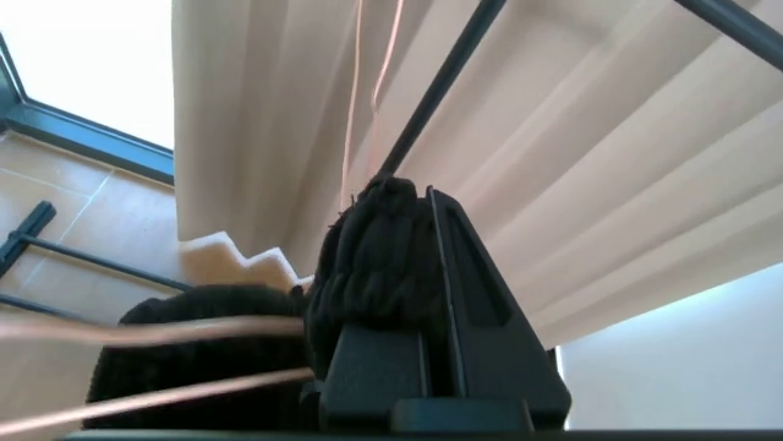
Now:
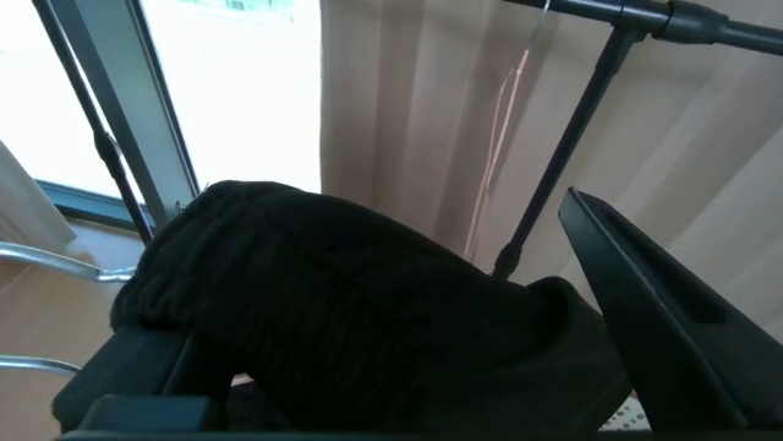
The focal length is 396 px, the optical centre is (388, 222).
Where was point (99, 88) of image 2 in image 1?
out of view
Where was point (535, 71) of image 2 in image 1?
out of view
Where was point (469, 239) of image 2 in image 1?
[345, 168]
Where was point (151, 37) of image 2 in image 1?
out of view
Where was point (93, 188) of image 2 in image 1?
out of view
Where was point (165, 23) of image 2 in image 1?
out of view
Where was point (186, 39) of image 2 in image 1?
out of view
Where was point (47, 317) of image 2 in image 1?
out of view
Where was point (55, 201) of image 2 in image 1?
out of view
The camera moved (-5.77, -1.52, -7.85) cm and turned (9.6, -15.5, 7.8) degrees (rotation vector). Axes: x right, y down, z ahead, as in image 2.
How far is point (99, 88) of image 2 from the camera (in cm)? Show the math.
Same point in image 1: out of view, so can't triangulate
Depth ≈ 104.6 cm
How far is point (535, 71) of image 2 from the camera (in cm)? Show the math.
Same point in image 1: out of view, so can't triangulate
Depth ≈ 69.3 cm
